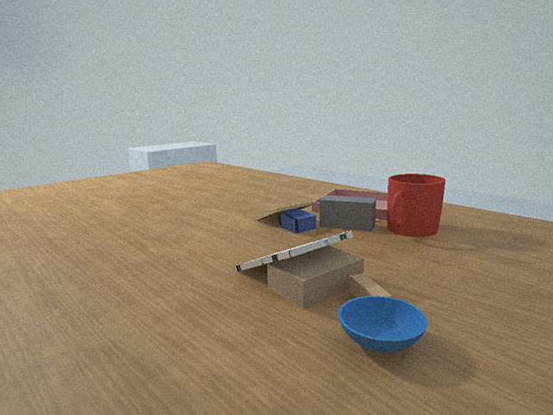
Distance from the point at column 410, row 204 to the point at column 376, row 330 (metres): 0.333 m
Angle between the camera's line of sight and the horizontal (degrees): 15 degrees
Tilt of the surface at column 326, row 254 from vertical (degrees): 90 degrees
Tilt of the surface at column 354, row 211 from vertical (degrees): 0 degrees
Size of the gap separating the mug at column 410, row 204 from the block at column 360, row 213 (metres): 0.021 m
